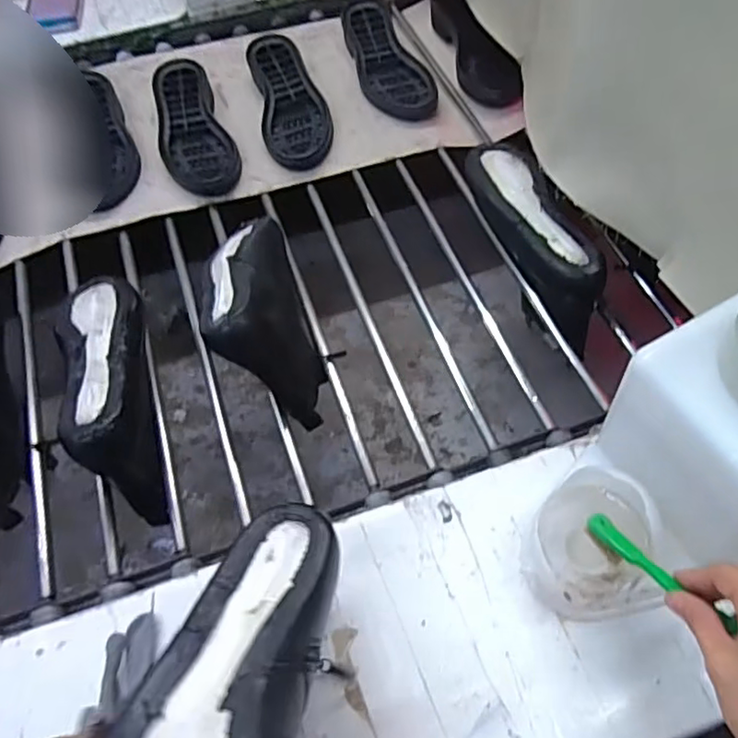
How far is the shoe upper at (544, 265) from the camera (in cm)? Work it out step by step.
Edges: (469, 152), (588, 330)
Actual size ≈ 22.8 cm
Size in the image = √((588 - 469)² + (330 - 152)²) = 214 px
Focal length ≈ 620 px
Distance from the camera = focal length × actual size / size in the image = 620 × 22.8 / 214 = 66.1 cm
